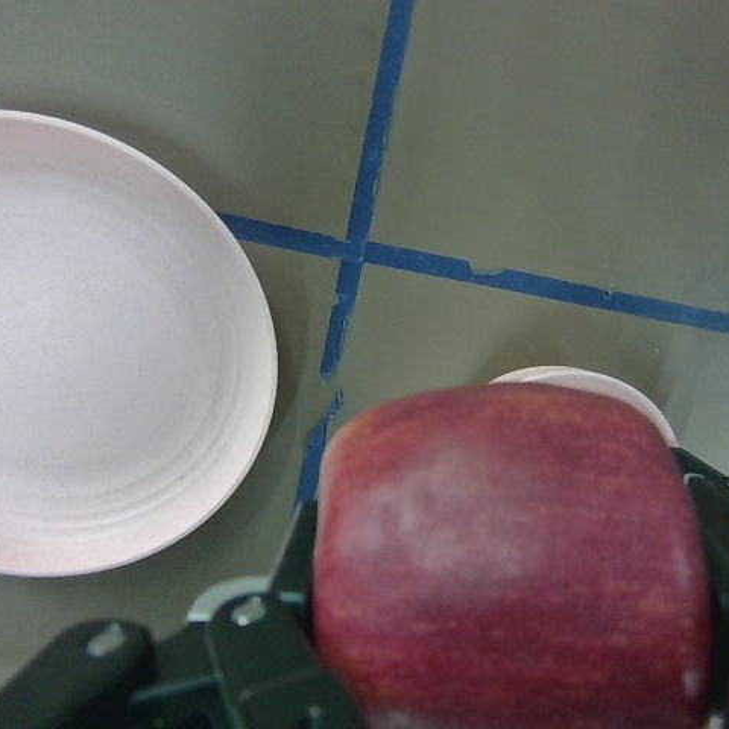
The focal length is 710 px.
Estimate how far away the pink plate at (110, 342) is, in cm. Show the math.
Real size ≈ 18.8 cm
Edges: (109, 138), (109, 567)
Size in the image = 567 - 138 = 429 px
Distance = focal length * real size / size in the image = 710 * 18.8 / 429 = 31.1 cm
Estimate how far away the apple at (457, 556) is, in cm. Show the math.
Real size ≈ 6.6 cm
Edges: (315, 556), (702, 556)
Size in the image = 702 - 315 = 387 px
Distance = focal length * real size / size in the image = 710 * 6.6 / 387 = 12.1 cm
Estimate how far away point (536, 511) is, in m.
0.12
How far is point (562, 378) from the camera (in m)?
0.35
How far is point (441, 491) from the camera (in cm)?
11.9
